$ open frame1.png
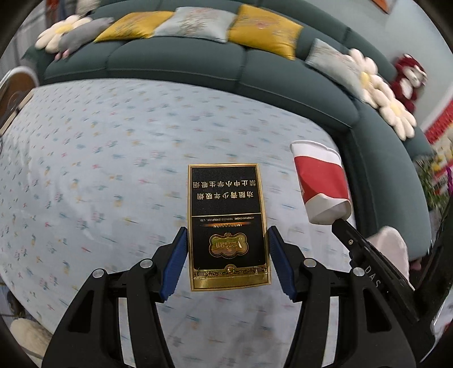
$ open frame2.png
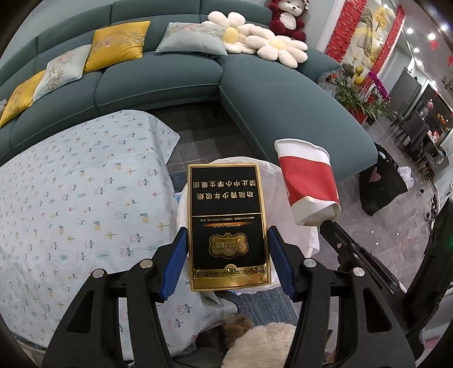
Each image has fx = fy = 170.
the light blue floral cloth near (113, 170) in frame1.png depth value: 0.233 meters
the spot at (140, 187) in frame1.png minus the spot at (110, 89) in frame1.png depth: -0.092 meters
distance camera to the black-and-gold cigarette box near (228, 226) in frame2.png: 0.117 meters
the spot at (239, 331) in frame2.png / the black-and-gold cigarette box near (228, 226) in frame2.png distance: 0.606 meters
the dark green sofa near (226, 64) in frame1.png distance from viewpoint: 0.649 meters
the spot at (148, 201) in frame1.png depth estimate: 0.225 meters
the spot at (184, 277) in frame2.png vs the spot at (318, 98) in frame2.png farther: The spot at (318, 98) in frame2.png
